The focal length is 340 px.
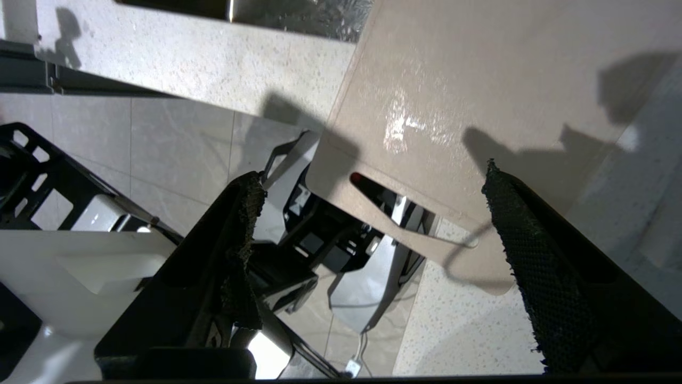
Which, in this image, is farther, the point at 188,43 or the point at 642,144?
the point at 188,43

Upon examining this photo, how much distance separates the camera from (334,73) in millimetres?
375

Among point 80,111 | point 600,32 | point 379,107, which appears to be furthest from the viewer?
point 80,111

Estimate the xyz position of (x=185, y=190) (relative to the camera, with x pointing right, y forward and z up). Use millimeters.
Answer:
(-746, 1631, 17)

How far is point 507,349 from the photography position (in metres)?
0.355

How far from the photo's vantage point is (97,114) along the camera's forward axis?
1.810 m

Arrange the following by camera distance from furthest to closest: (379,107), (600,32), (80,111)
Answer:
(80,111), (379,107), (600,32)

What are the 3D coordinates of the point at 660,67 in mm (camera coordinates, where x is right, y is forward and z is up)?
(255, 274, 102)

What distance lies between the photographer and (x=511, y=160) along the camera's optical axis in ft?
1.085

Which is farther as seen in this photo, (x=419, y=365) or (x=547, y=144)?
(x=419, y=365)

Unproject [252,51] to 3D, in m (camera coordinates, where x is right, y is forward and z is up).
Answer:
(-0.101, 0.386, 0.161)

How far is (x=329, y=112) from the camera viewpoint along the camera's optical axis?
1.255 ft

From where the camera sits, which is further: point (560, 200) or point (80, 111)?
point (80, 111)

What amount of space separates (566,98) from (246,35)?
0.329 metres

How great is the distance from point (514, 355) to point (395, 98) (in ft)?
0.960

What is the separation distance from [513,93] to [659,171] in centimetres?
13.7

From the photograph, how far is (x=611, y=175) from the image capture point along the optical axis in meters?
0.305

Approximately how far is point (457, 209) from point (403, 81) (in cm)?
14.4

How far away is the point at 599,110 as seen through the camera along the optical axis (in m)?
0.296

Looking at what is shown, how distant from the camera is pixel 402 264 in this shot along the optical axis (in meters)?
0.995

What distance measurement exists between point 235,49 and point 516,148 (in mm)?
317

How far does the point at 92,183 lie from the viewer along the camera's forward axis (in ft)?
1.680

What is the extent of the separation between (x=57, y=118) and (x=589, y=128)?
247.0 cm
